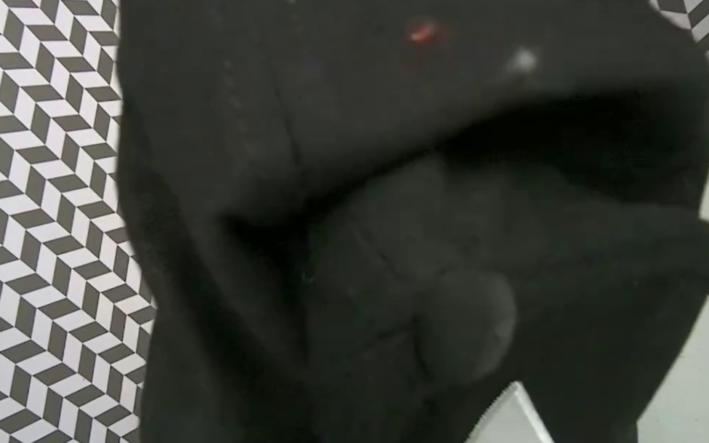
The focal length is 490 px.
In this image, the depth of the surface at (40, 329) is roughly 0.495 m.
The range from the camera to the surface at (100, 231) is 0.533 m.
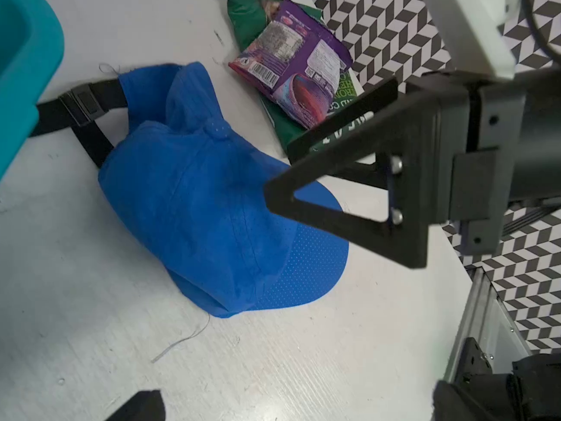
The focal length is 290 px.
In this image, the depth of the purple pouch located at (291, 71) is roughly 0.388 m.
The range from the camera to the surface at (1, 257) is 0.177 m.
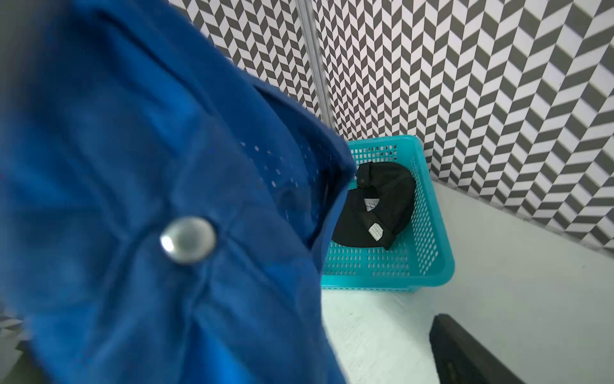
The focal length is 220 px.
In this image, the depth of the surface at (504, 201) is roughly 0.432 m.
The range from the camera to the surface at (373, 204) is 0.509 m.
